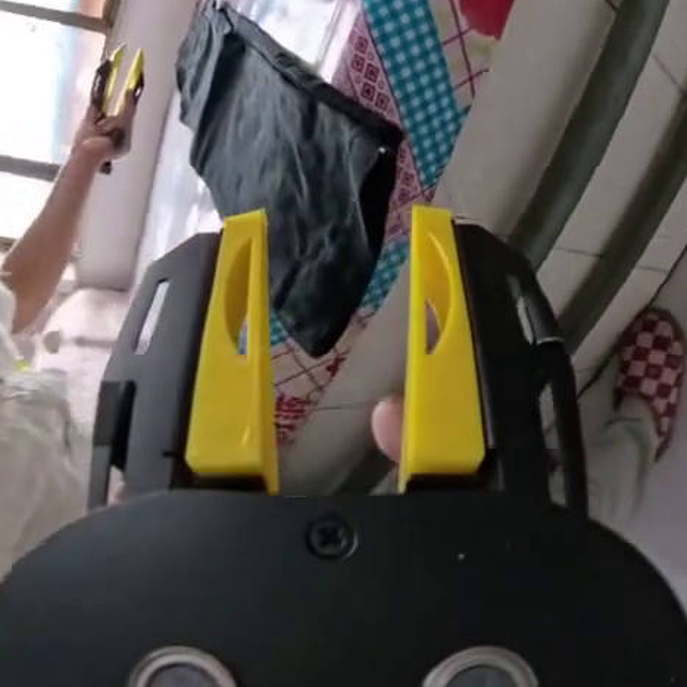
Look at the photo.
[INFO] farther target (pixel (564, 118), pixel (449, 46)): pixel (564, 118)
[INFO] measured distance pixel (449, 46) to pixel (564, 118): 14 cm
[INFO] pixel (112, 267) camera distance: 214 cm
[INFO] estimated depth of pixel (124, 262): 215 cm
